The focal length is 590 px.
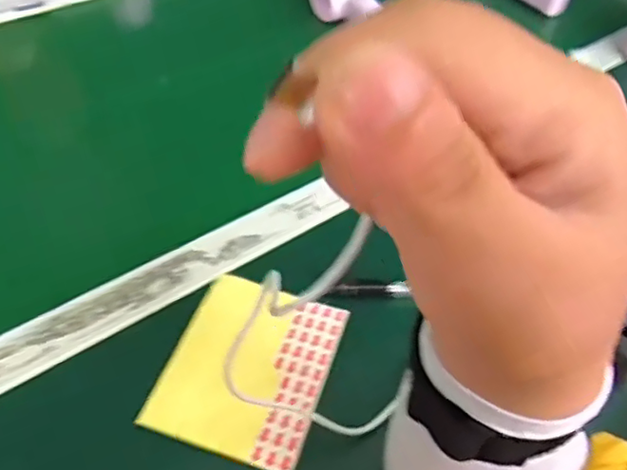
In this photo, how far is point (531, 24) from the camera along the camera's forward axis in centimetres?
77.7

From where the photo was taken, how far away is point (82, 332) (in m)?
0.409

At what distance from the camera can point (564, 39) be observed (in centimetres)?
97.9

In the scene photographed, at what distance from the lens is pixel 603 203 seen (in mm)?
107

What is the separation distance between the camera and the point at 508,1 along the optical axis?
0.790m

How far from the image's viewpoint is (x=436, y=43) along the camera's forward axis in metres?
0.097

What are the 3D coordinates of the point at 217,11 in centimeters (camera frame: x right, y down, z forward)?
(-13.8, -32.3, 83.8)

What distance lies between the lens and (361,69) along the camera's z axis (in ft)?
0.298

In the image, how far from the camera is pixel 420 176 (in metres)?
0.093

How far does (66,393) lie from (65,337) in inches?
7.92

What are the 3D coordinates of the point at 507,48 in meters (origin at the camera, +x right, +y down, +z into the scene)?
(0.035, -0.033, 0.102)

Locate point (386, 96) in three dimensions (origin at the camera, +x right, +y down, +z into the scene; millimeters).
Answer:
(12, -22, 91)

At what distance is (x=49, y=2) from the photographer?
0.677 m
